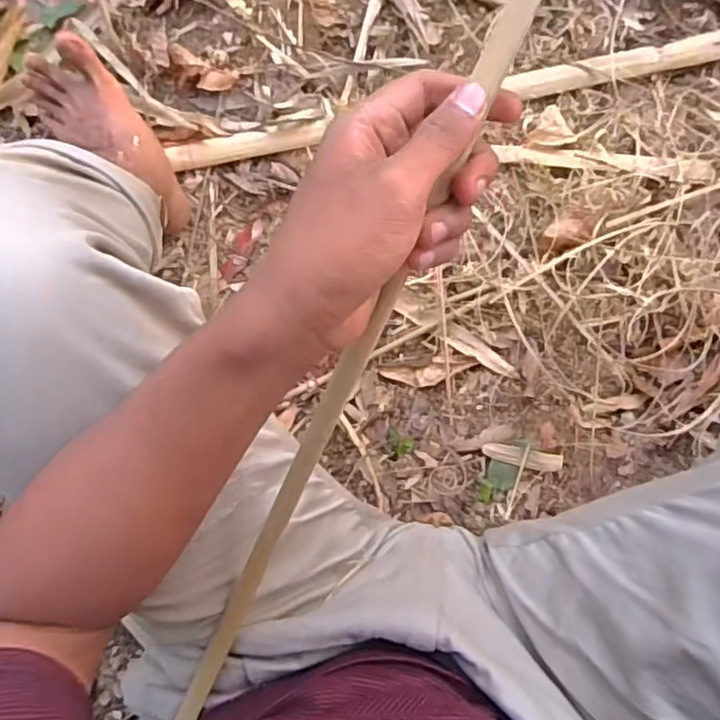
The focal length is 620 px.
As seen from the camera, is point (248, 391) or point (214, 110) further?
point (214, 110)

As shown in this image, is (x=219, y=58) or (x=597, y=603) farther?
(x=219, y=58)

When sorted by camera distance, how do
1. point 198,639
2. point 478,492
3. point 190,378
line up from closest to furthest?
point 190,378 < point 198,639 < point 478,492

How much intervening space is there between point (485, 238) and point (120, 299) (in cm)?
47.2

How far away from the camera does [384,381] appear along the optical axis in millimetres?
691

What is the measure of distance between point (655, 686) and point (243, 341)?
0.319m

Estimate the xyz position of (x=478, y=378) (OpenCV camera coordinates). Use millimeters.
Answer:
(131, 20, 685)

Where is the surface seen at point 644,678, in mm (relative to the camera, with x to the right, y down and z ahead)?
(168, 188, 367)

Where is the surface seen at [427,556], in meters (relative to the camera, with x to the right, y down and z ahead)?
(0.048, 0.139, 0.442)

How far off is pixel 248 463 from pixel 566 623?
0.233 metres

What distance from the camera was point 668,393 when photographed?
2.183 feet

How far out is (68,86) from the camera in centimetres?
68.5

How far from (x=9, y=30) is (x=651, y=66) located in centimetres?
74.4

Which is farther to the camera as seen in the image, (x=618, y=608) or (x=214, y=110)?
(x=214, y=110)

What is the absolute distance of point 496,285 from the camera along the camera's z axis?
0.671 metres

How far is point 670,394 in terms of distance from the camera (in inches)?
26.16

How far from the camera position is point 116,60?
73.0 centimetres

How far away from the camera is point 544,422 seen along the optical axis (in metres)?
0.673

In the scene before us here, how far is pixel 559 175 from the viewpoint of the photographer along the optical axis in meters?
0.704

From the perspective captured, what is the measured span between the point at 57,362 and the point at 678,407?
60.4 cm

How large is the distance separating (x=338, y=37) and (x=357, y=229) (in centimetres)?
58.9

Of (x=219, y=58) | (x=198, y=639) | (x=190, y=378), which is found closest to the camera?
(x=190, y=378)

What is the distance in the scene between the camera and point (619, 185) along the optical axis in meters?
0.660
